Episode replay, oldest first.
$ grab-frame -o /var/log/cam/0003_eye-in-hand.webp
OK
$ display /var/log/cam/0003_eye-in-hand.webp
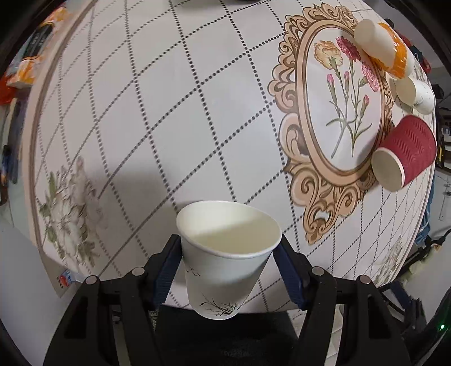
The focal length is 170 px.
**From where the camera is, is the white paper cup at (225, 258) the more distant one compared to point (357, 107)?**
no

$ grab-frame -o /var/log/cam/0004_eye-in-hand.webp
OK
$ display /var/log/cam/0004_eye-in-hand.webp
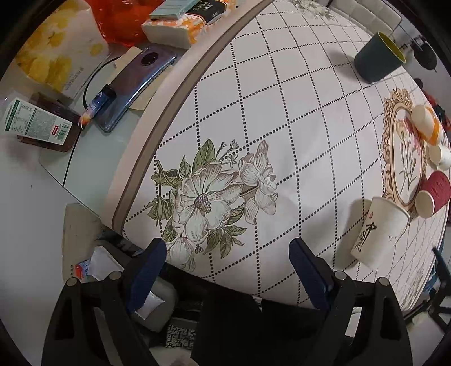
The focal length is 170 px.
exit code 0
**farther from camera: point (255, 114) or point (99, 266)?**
Of point (255, 114) and point (99, 266), the one with the larger depth is point (99, 266).

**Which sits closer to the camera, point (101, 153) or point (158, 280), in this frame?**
Looking at point (101, 153) and point (158, 280), the camera sits closer to point (101, 153).

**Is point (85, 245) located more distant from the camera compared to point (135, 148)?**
yes

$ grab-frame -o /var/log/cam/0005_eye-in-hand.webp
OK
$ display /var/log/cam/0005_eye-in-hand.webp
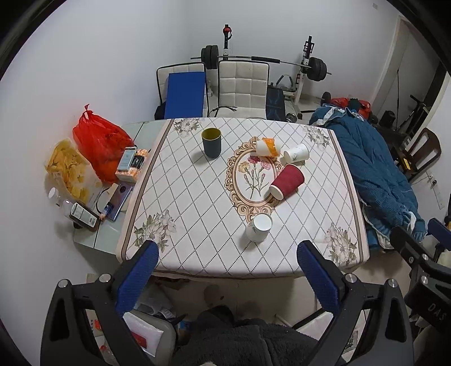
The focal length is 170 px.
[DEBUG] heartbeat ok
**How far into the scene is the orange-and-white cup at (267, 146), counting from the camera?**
The photo places the orange-and-white cup at (267, 146) at a depth of 632mm.

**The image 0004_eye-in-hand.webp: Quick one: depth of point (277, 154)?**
Point (277, 154) is at a depth of 203mm.

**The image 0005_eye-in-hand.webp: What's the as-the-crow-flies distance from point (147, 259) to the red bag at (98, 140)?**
Taking depth into account, point (147, 259) and the red bag at (98, 140) are 677mm apart.

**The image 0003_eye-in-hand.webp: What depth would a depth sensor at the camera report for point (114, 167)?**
The distance between the lens and point (114, 167) is 150mm.

